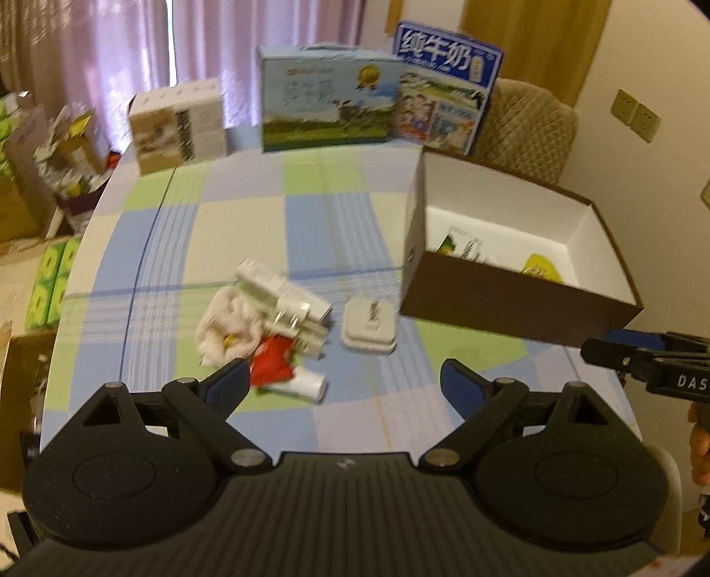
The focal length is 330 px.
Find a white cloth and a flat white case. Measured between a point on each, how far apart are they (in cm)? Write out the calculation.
White cloth: at (226, 324), depth ≈ 30.7 cm
Flat white case: at (368, 326), depth ≈ 36.3 cm
Gap in the image plane ≈ 14.1 cm
Depth gap = 36.3 - 30.7 = 5.6 cm
Straight-line distance = sqrt(gap in the image plane^2 + depth gap^2) = sqrt(14.1^2 + 5.6^2) = 15.2 cm
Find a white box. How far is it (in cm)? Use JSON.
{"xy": [177, 124], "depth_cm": 48.8}
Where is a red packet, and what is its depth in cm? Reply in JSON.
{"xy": [273, 366], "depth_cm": 30.9}
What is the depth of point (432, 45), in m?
0.533
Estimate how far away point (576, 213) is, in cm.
49.3
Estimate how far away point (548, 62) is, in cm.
64.7
